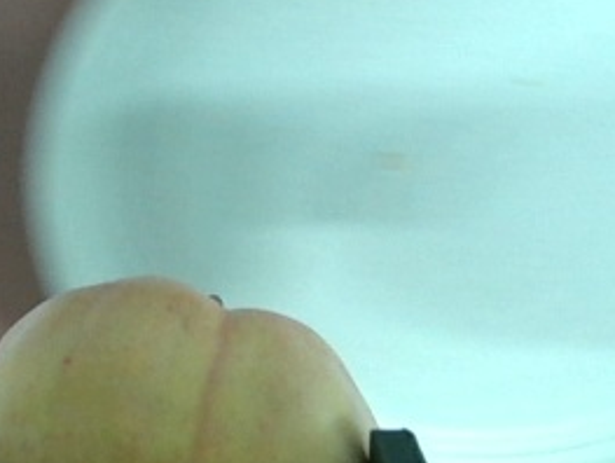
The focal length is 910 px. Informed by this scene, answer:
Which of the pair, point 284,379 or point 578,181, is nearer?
point 284,379

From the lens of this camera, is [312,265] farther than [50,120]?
Yes

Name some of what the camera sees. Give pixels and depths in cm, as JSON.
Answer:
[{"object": "plate", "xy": [520, 136], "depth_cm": 22.3}, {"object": "peach", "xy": [160, 452], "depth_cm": 13.0}]

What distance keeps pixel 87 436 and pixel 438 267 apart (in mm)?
135

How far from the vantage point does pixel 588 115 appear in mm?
220

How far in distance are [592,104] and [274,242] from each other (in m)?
0.087

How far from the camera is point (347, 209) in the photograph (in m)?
0.238

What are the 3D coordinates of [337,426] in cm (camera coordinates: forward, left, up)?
(14.5, -0.4, -3.0)

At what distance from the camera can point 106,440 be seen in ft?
0.427

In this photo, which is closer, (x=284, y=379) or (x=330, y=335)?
(x=284, y=379)

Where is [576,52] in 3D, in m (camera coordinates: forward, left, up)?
(0.210, -0.061, 0.041)

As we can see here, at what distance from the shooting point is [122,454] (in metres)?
0.129

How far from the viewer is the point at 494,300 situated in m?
0.253

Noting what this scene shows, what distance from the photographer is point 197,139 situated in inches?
8.90

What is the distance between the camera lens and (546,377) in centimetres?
26.7

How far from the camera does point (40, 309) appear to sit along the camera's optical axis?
0.506 ft

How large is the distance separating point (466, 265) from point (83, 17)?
0.118m

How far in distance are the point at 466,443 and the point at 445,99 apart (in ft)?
0.373
